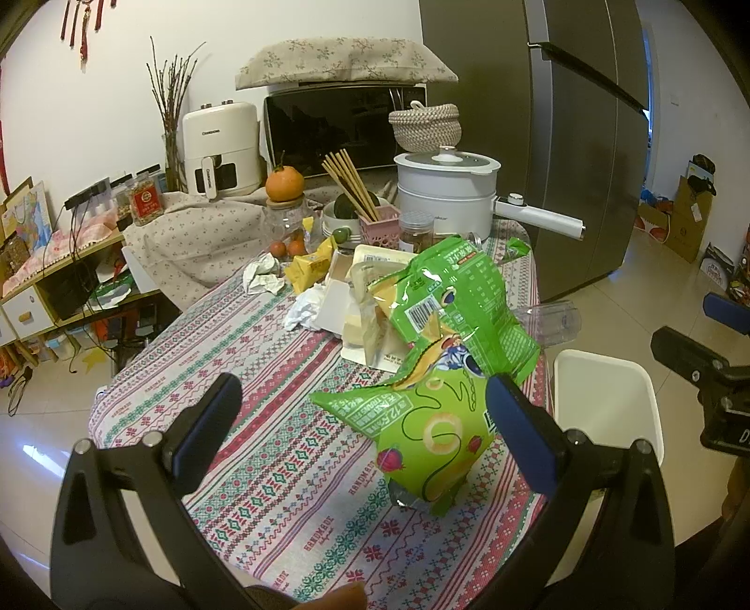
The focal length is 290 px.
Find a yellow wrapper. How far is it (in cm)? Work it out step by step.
Location: (305, 270)
Edges: (289, 279), (332, 255)
Apparent size = √((332 − 289)² + (279 − 255)²) = 49 px
Real size ≈ 8.6 cm
Distance = focal length × real size ÷ apparent size = 290 × 8.6 ÷ 49 = 50.9 cm
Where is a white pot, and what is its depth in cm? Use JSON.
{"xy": [451, 174], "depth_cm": 48.3}
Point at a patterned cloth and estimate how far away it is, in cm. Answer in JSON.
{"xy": [290, 503], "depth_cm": 21.0}
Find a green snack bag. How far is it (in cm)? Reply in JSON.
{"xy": [454, 280], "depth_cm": 26.3}
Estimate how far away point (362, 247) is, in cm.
31.4
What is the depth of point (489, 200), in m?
0.53
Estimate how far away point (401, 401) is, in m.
0.17
